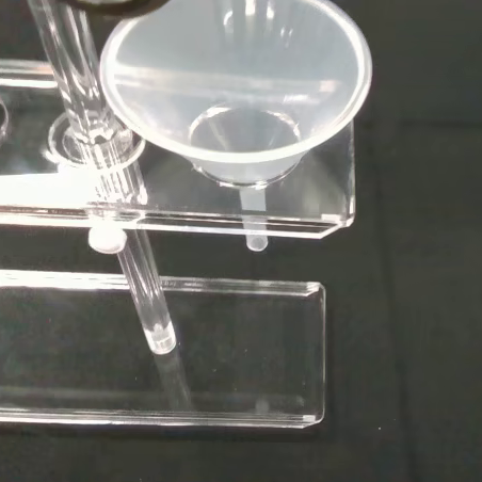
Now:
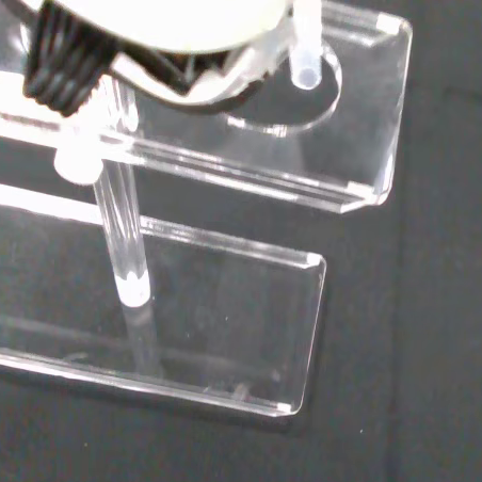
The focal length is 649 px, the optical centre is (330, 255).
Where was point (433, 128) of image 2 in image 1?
[398, 154]
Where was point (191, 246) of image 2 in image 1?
[204, 294]
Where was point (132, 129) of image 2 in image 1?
[144, 203]
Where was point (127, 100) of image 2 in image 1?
[137, 182]
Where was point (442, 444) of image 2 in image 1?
[451, 427]
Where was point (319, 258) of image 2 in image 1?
[318, 285]
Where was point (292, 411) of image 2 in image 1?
[317, 420]
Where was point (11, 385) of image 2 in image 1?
[69, 439]
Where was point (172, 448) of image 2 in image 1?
[217, 470]
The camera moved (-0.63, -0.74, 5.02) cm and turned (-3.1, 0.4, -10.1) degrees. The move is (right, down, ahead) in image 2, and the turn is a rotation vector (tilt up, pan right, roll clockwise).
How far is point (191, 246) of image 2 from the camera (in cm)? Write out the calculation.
In image 1: (204, 294)
Lens distortion: small
Without the rotation = (204, 294) rotated by (3.1, -0.4, 10.1) degrees = (198, 236)
Disparity in y = 236 - 246 = -10 px
Pixels from centre = 236 - 255 = -19 px
Depth = (focal length * move down - pixels from centre * move ahead) / disparity = (649 * (-0.74) - (-19) * 5.02) / (-10) = (-480.26 - (-95.38)) / (-10) = -384.88 / (-10) = 38.5 cm
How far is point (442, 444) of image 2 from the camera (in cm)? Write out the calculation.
In image 1: (451, 427)
Lens distortion: small
Without the rotation = (451, 427) rotated by (3.1, -0.4, 10.1) degrees = (416, 408)
Disparity in y = 408 - 444 = -36 px
Pixels from centre = 408 - 255 = 153 px
Depth = (focal length * move down - pixels from centre * move ahead) / disparity = (649 * (-0.74) - 153 * 5.02) / (-36) = (-480.26 - 768.06) / (-36) = -1248.32 / (-36) = 34.7 cm
